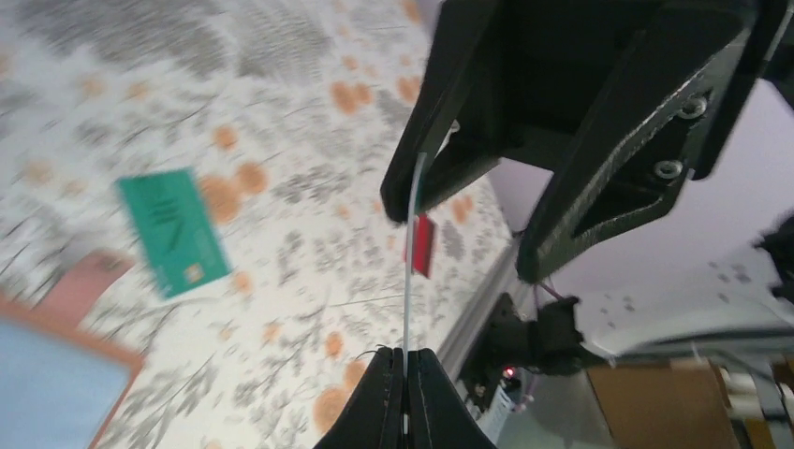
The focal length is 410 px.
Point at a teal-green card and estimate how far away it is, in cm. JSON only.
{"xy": [161, 195], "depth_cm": 28.2}
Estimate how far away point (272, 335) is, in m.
0.32
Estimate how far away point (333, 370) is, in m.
0.36
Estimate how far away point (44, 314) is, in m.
0.22
